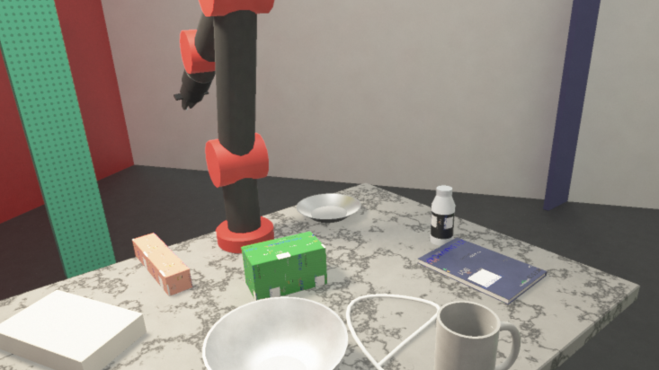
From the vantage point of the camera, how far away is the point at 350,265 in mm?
880

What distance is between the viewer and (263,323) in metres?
0.67

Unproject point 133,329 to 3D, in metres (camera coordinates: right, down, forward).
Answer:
(-0.294, 0.217, 0.684)

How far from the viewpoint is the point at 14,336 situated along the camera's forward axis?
655 mm

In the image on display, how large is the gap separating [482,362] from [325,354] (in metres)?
0.21

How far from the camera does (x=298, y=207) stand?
109.8 cm

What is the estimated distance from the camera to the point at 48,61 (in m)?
2.21

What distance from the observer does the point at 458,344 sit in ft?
1.70

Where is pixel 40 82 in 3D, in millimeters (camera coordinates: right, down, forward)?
(-1398, -496, 2211)

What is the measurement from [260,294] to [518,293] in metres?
0.42

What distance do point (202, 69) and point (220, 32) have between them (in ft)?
0.99

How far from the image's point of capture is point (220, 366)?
594 millimetres

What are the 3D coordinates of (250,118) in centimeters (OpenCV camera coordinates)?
(-14.6, -12.3, 85.1)

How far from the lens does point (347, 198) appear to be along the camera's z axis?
1.14m

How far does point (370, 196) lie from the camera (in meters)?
1.20

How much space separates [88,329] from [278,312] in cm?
27.9
